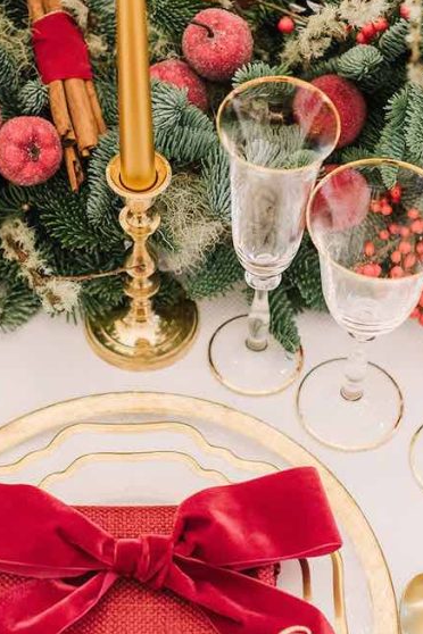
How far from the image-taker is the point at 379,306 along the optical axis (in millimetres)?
838

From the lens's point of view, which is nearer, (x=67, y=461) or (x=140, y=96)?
(x=140, y=96)

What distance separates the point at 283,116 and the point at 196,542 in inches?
12.7

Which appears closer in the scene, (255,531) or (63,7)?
(255,531)

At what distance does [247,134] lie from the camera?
0.86 m

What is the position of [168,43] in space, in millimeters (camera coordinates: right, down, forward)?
(-38, -246, 1004)

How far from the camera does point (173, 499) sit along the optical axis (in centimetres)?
86

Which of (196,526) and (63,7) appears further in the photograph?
(63,7)

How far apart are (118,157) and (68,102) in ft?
0.60

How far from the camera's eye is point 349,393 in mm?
959

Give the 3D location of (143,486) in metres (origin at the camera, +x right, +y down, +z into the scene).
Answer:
(-0.05, 0.13, 0.86)

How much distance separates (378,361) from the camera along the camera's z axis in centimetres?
99

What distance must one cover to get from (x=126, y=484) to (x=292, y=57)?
0.39 metres

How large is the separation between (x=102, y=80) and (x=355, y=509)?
1.41 feet

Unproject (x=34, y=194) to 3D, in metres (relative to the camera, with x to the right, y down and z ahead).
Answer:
(-0.15, -0.11, 0.96)

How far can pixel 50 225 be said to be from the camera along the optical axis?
3.13 feet

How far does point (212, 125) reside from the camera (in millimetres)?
942

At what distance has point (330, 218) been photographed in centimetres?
86

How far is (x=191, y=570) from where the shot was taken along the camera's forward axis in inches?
30.9

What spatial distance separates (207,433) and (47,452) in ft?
0.42

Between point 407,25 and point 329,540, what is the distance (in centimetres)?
42
